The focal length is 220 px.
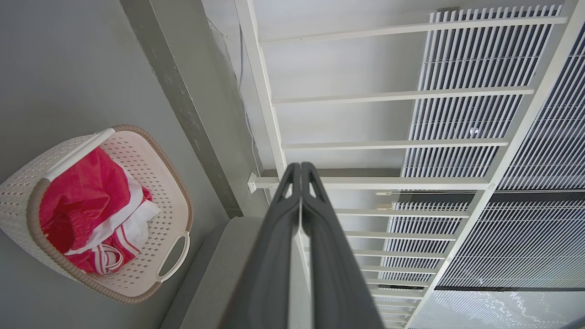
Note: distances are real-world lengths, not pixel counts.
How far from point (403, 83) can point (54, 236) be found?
107.7 cm

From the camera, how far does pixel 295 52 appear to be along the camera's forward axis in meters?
0.87

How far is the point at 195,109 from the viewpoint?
0.64 meters

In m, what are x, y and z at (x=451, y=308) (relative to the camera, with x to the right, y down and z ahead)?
(1.190, 1.145, 1.599)

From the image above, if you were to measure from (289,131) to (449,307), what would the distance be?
5.897 feet

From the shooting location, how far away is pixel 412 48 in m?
0.80

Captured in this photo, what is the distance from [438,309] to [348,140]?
1.61m

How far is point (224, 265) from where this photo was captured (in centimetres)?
61.6

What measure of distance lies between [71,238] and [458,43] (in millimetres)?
1055

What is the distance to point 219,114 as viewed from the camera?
0.77 metres

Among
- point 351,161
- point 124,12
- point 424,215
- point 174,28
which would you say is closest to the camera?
point 124,12

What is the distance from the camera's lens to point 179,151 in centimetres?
66.8

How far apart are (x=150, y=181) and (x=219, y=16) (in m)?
0.62

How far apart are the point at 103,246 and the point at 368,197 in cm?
106.7

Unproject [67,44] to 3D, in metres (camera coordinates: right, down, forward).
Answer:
(-0.411, -0.205, 0.380)

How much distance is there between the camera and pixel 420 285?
3.898 ft

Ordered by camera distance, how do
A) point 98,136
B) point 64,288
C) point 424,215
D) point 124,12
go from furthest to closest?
1. point 424,215
2. point 124,12
3. point 64,288
4. point 98,136

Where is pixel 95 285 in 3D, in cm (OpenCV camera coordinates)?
(-27.4, 18.1, 29.2)

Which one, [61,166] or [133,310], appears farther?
[133,310]

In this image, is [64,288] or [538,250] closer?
[64,288]

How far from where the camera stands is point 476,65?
0.70m

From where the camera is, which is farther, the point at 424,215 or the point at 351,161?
the point at 351,161

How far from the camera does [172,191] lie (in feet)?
1.60
